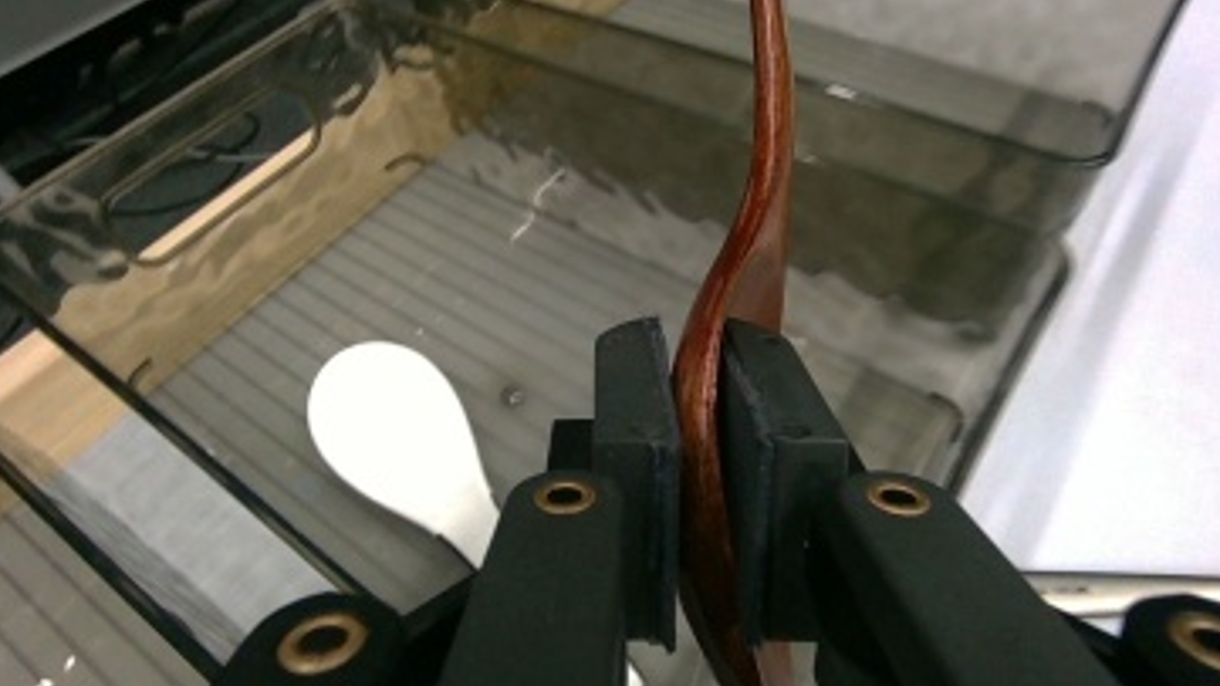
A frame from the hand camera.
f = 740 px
What's the actual width across the white spoon at (393, 434) in inches? Answer in a sentence.
Answer:
The breadth of the white spoon at (393, 434) is about 1.6 in.
Which is the closer of the two, the wooden spoon at (755, 248) or the white spoon at (393, 434)? Answer in a sentence.
Answer:
Between the wooden spoon at (755, 248) and the white spoon at (393, 434), the one closer to the camera is the wooden spoon.
how long is the thing, the white spoon at (393, 434)
(in inches) Answer in a sentence.
Answer:
In the real world, the longest dimension of the white spoon at (393, 434) is about 2.6 in.
